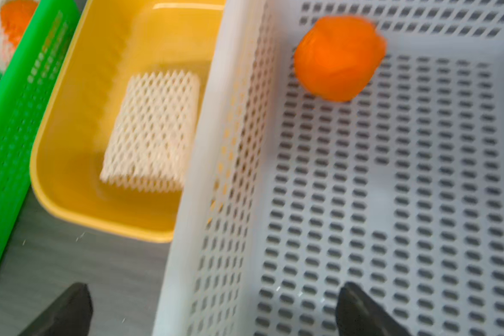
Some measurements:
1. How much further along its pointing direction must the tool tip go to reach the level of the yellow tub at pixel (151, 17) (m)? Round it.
0.29 m
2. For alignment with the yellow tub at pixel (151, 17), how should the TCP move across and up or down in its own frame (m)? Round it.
0.08 m left and 0.05 m up
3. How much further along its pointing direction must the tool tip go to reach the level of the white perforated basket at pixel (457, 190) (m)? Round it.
0.12 m
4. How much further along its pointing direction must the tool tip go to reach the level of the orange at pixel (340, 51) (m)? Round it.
0.16 m
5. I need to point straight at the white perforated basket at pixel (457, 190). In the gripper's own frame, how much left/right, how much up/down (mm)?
190 mm right and 54 mm down
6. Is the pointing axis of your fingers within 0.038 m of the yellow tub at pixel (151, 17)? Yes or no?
No
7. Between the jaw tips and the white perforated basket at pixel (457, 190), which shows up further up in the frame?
The white perforated basket at pixel (457, 190)
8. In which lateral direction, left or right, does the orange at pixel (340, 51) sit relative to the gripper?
Right
